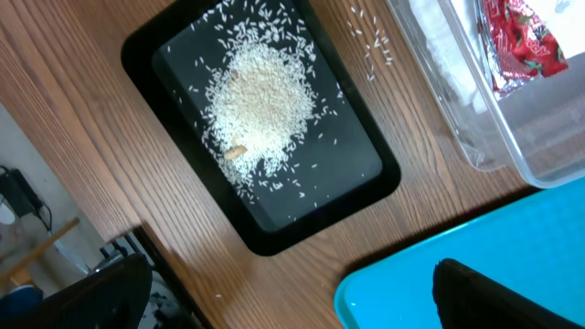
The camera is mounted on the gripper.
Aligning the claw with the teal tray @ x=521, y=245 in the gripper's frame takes 27cm right and 17cm down.
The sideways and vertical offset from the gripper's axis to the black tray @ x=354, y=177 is 7cm right and 9cm down.
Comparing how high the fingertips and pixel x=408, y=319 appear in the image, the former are higher.
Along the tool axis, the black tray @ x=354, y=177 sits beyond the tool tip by 24cm.
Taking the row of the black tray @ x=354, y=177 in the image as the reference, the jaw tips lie below it.
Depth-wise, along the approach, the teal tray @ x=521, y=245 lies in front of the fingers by 20cm.
